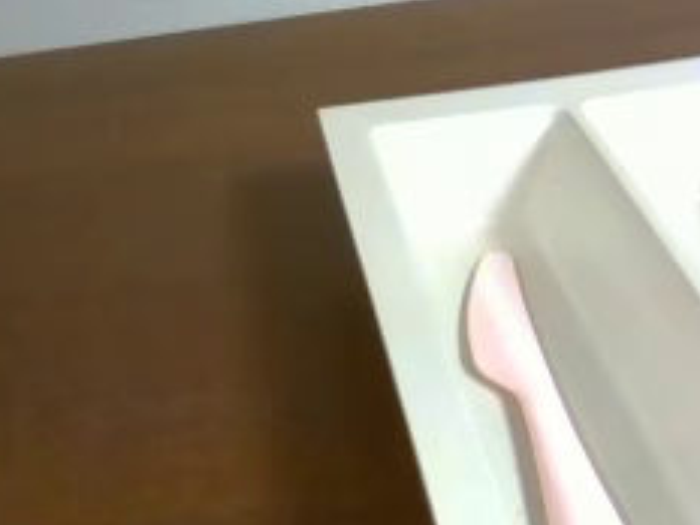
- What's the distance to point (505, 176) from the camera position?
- The depth of point (505, 176) is 41.2 centimeters.
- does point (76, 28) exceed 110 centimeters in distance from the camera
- No.
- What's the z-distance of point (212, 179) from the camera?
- From the look of it, point (212, 179) is 46.7 centimeters from the camera.
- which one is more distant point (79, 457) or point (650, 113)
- Comparing how far point (79, 457) and point (650, 113) are from the camera, the farther is point (650, 113).
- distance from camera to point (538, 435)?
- Point (538, 435) is at a depth of 32.2 centimeters.
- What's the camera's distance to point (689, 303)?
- Point (689, 303) has a depth from the camera of 31.1 centimeters.
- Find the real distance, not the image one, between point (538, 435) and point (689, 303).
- The distance of point (538, 435) from point (689, 303) is about 5.8 centimeters.
